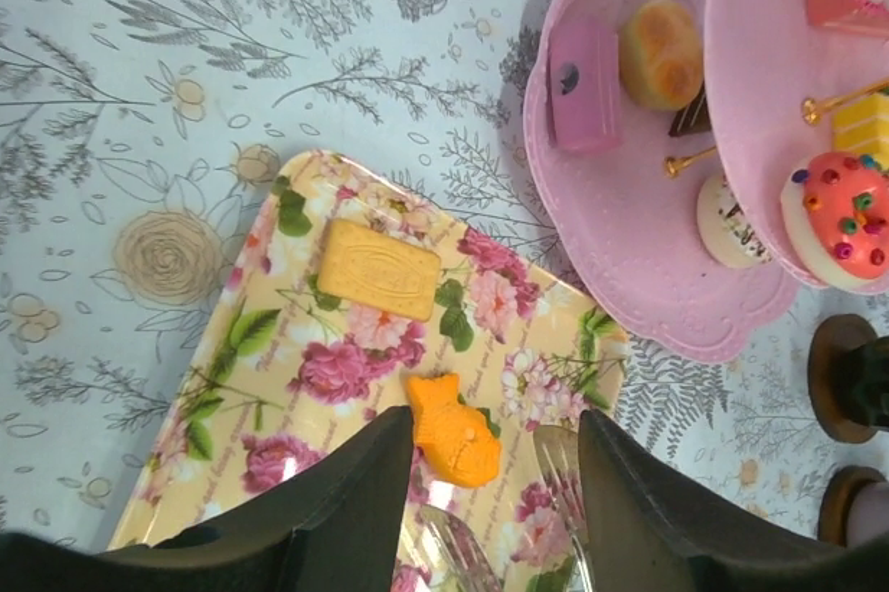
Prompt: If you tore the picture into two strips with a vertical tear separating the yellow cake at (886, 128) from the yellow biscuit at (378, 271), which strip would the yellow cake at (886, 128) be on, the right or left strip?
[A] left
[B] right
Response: B

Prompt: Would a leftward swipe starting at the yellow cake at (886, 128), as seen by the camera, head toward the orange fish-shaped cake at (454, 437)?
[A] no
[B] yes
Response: B

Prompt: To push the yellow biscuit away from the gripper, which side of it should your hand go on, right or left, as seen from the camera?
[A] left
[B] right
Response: B

